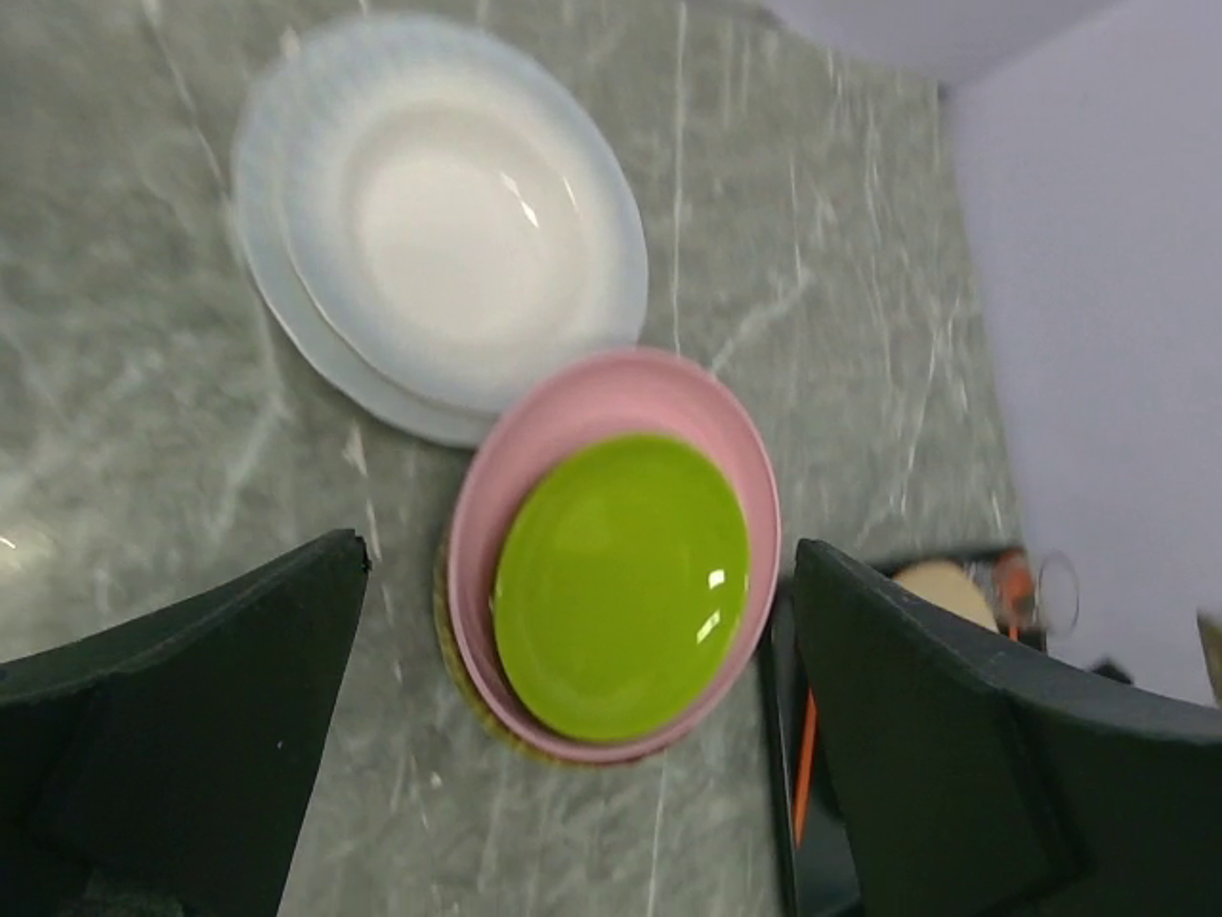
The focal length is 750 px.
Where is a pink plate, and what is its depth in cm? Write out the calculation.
Location: (638, 390)
Opposite edges: (614, 352), (614, 761)
Size in pixels = 761 − 352 = 409 px
Physical size ≈ 19.8 cm
Distance = focal length × physical size ÷ size in pixels = 750 × 19.8 ÷ 409 = 36.3 cm
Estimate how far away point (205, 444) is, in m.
0.317
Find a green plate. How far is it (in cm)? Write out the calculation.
Location: (621, 574)
Opposite edges: (583, 737), (659, 435)
Size in pixels = √((659 − 583)² + (737 − 435)²) = 311 px
Physical size ≈ 14.9 cm
Distance = focal length × physical size ÷ size in pixels = 750 × 14.9 ÷ 311 = 35.9 cm
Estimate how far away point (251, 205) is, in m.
0.302
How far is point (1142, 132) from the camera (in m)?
0.619
